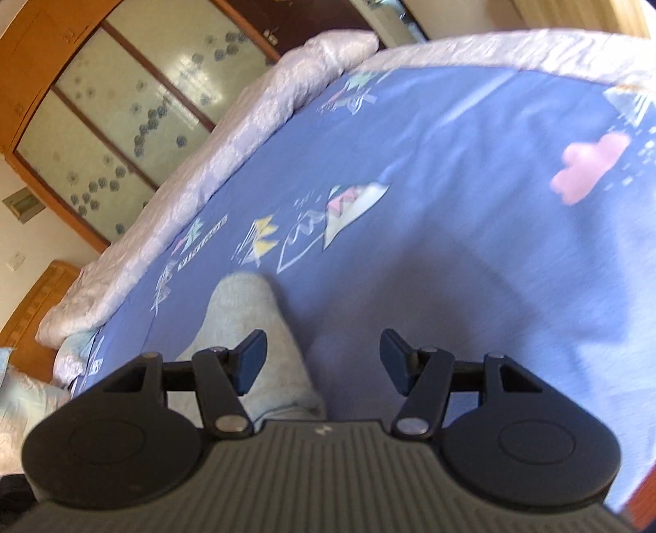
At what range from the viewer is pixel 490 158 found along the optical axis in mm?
210

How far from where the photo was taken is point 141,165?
74.76 inches

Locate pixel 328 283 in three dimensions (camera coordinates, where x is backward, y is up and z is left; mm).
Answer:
(-255, -13, -2)

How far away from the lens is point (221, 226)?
23.63 inches

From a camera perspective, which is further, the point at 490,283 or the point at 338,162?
the point at 338,162

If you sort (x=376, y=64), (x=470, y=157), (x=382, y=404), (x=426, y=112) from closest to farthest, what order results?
(x=382, y=404), (x=470, y=157), (x=426, y=112), (x=376, y=64)

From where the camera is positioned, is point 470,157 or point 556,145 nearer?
point 556,145

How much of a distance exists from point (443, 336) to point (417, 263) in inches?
2.43

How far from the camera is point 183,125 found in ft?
6.145

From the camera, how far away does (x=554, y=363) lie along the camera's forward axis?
4.31 inches

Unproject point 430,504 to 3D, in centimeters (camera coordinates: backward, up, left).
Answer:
(-3.6, -3.8, -1.7)

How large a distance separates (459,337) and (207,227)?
2.122 ft

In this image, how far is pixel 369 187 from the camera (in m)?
0.308

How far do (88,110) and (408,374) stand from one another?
256.7cm

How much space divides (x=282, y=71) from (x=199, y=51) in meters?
1.443

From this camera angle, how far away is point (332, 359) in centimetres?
19.9

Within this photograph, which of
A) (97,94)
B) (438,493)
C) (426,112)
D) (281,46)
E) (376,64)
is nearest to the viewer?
(438,493)

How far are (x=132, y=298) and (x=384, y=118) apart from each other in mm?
879

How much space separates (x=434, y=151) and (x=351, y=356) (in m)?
0.207

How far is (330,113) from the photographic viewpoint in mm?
602

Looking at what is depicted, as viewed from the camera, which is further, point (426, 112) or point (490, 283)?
point (426, 112)

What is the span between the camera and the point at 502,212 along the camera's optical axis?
17.5 cm

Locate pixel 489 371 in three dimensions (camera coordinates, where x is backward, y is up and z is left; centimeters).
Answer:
(-7.6, -3.0, -4.7)
